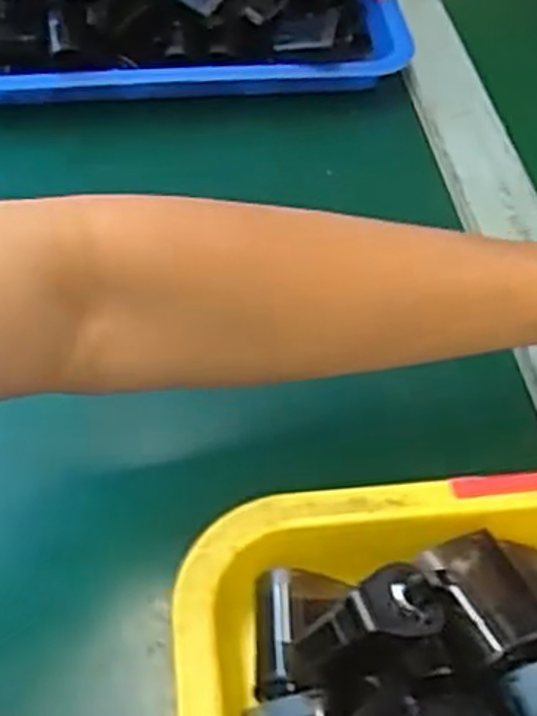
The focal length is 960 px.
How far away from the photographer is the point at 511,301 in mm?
405

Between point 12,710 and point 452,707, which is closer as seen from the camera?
point 452,707

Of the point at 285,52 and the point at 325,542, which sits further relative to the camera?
the point at 285,52

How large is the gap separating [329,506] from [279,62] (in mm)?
343

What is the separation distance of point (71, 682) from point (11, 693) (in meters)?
0.02

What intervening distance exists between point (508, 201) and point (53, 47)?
30.6 centimetres

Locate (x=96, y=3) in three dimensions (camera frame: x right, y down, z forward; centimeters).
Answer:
(-11.3, -23.2, 60.5)

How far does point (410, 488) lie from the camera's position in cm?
37.6

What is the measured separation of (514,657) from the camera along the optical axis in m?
0.32

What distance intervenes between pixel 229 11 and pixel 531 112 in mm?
765

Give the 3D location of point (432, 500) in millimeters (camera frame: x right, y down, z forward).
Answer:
(62, 53, 374)

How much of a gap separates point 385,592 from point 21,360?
149mm

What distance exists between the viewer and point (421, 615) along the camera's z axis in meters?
0.32

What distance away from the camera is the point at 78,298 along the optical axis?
0.35m

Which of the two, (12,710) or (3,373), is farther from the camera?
(12,710)

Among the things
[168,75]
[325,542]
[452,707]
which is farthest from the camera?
[168,75]

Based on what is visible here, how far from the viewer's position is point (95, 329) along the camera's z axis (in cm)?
35.6

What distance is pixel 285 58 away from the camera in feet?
1.98

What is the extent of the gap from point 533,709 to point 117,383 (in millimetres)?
183

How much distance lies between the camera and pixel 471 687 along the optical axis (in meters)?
0.33

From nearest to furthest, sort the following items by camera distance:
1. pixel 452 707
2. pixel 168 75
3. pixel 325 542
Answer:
pixel 452 707
pixel 325 542
pixel 168 75

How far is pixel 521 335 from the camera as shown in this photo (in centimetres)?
41.7

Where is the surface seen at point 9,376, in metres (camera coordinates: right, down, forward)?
(-0.094, 0.006, 0.349)
